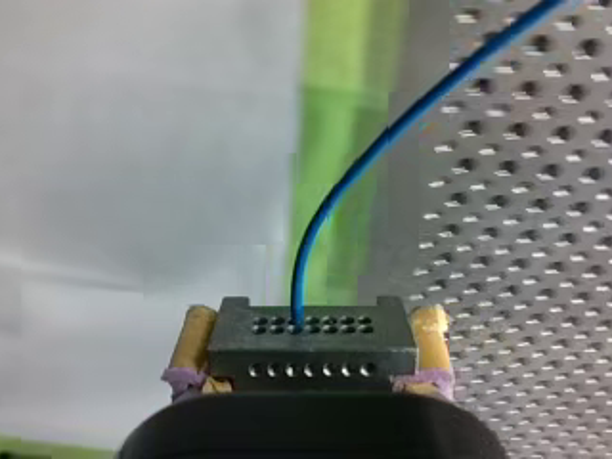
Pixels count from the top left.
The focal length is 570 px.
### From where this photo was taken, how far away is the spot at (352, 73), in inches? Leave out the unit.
10.0

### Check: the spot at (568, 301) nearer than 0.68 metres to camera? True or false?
true

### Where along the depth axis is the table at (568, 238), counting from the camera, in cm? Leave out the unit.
30.3

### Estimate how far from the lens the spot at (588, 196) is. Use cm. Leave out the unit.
28.4

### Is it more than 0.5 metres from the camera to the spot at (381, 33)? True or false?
false

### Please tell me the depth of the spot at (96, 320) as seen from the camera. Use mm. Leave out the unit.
385

